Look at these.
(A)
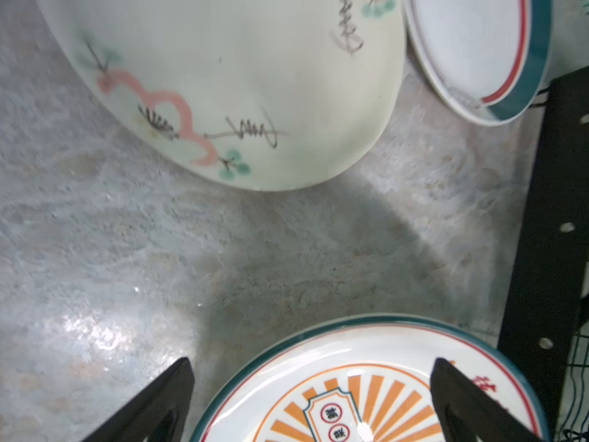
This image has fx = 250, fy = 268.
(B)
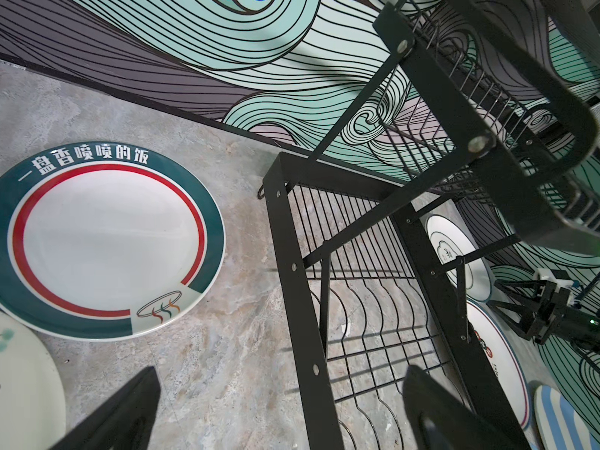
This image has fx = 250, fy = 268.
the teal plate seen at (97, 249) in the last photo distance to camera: 22.3 centimeters
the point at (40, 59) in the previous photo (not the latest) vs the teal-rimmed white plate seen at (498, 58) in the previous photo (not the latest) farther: the teal-rimmed white plate seen at (498, 58) in the previous photo (not the latest)
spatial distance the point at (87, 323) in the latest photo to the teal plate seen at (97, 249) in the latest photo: 6.7 centimeters
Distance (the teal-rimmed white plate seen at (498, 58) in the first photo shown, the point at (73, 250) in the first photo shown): 36.6 centimeters
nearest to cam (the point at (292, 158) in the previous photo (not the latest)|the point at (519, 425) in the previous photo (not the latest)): the point at (519, 425) in the previous photo (not the latest)
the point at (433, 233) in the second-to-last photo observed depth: 21.8 centimeters
